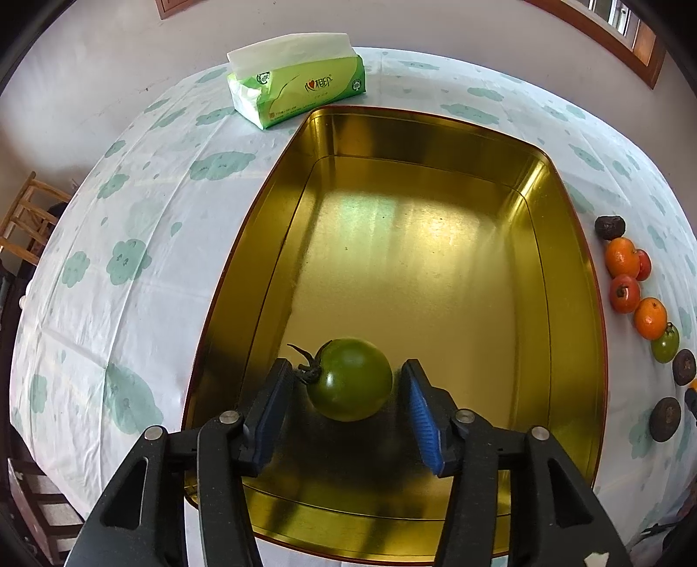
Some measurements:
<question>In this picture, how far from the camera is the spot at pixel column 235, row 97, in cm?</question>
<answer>Around 22cm</answer>
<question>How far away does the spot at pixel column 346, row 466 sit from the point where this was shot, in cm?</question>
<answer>Around 11cm</answer>
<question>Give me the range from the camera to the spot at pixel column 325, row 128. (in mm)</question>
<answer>Around 166mm</answer>
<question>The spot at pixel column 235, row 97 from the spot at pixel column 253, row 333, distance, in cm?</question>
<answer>Around 27cm</answer>
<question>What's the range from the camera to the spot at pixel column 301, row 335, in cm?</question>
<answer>Around 14cm</answer>
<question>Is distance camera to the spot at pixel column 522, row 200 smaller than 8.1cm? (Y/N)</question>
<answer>N</answer>
